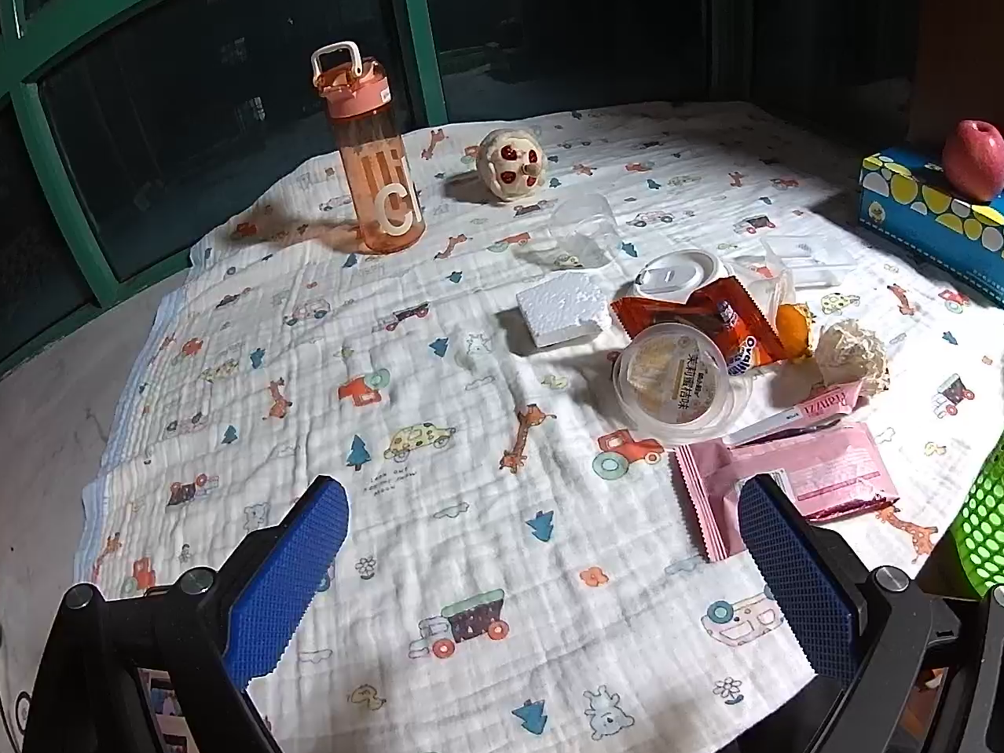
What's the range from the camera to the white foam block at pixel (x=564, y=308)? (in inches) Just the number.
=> 14.5
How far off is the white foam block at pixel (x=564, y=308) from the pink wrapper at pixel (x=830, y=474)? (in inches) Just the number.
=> 8.9
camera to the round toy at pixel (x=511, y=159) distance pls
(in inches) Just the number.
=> 21.2
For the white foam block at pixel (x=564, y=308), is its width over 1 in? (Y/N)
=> Y.
